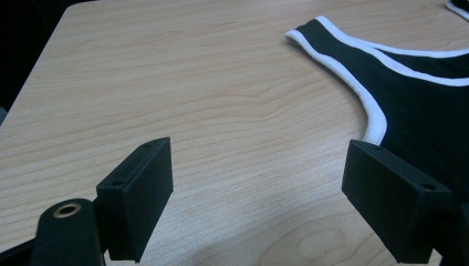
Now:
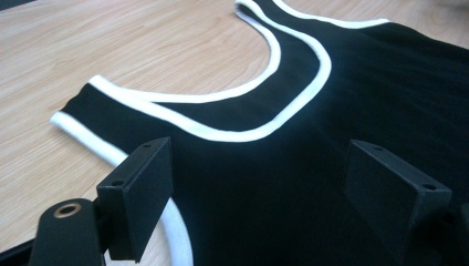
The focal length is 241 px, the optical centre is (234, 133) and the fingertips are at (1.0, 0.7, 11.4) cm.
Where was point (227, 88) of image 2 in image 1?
[425, 51]
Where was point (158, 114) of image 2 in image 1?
[363, 49]
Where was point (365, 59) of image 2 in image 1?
out of view
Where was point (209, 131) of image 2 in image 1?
[405, 69]
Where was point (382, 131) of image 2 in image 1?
out of view
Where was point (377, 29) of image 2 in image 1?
out of view
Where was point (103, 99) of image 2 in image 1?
[323, 30]
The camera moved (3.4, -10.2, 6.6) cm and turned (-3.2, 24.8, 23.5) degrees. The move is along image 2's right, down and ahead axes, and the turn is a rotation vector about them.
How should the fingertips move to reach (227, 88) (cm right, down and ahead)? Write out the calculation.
Same point in image 1: (425, 51)
Lens distortion: small
With the camera's turn undone = (425, 51) rotated by (3.2, -24.8, -23.5) degrees = (257, 11)
Shift in y = 11 - 88 = -77 px
Pixels from centre = 11 - 133 = -122 px
Depth = (focal length × move down - pixels from centre × move ahead) / shift = (241 × (-10.2) - (-122) × 6.6) / (-77) = (-2458.2 - (-805.2)) / (-77) = -1653 / (-77) = 21.5 cm
Right of the camera = (x - centre x) × depth / focal length = (227 - 234) × 21.5 / 241 = -0.6 cm
Down from the camera = (y - centre y) × depth / focal length = (88 - 133) × 21.5 / 241 = -4.0 cm
Offset = (right, down, depth) - fingertips = (-0.6, -4.0, 21.5) - (1.0, 0.7, 11.4) = (-1.6, -4.7, 10.1) cm
Between the fingers? no
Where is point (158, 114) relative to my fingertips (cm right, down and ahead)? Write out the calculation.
Same point in image 1: (363, 49)
Lens distortion: small
With the camera's turn undone = (363, 49) rotated by (3.2, -24.8, -23.5) degrees = (210, 21)
Shift in y = 21 - 114 = -93 px
Pixels from centre = 21 - 133 = -112 px
Depth = (focal length × move down - pixels from centre × move ahead) / shift = (241 × (-10.2) - (-112) × 6.6) / (-93) = (-2458.2 - (-739.2)) / (-93) = -1719 / (-93) = 18.5 cm
Right of the camera = (x - centre x) × depth / focal length = (158 - 234) × 18.5 / 241 = -5.8 cm
Down from the camera = (y - centre y) × depth / focal length = (114 - 133) × 18.5 / 241 = -1.5 cm
Offset = (right, down, depth) - fingertips = (-5.8, -1.5, 18.5) - (1.0, 0.7, 11.4) = (-6.8, -2.2, 7.1) cm
Between the fingers? no
